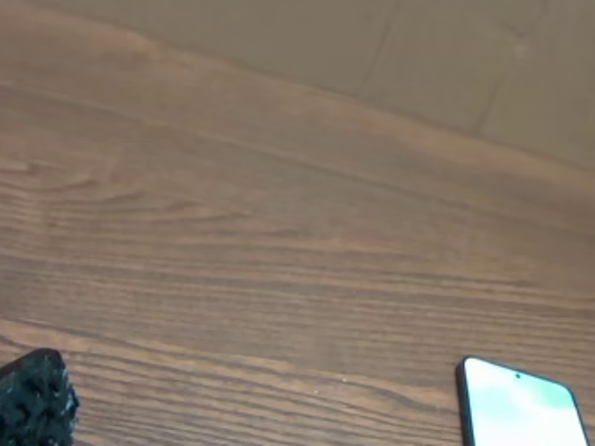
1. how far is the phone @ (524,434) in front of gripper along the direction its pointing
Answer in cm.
15.2 cm
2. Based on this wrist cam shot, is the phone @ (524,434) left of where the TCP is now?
No
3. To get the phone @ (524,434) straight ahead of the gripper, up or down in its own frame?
Down
